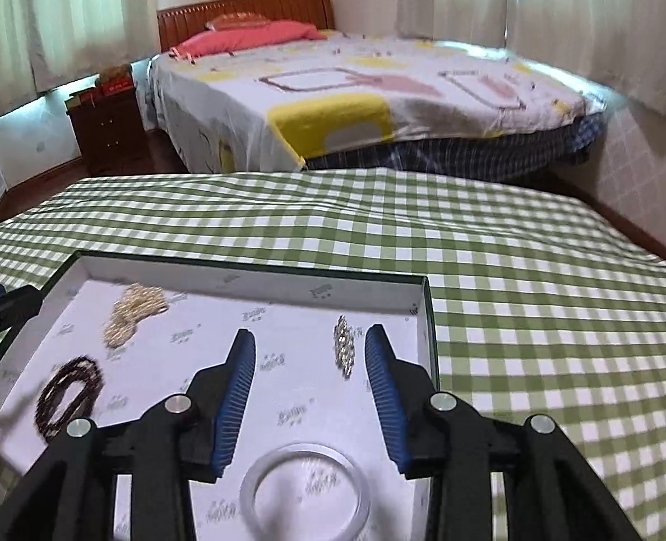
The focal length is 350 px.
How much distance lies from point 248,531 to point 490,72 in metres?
1.268

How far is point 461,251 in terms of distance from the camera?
30.7 cm

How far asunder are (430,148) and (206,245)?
485 millimetres

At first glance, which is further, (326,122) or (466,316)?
(326,122)

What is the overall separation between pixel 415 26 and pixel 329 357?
6.774 ft

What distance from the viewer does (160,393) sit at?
0.206m

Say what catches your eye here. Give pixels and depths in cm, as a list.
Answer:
- green-and-white checked tablecloth [542,317]: 25.3 cm

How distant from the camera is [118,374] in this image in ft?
0.700

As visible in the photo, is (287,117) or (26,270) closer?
(26,270)

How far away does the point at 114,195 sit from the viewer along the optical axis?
1.381 feet

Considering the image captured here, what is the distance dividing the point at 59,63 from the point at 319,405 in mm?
2463

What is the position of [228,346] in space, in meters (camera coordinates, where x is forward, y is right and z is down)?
(0.239, -0.076, 0.056)

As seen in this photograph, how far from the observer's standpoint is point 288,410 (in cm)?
20.2

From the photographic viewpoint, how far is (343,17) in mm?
2151

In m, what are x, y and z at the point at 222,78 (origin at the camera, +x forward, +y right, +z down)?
(0.727, -0.268, -0.478)

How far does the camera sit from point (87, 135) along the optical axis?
1.559m

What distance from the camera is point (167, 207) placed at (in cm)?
39.2

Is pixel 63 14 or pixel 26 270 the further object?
pixel 63 14
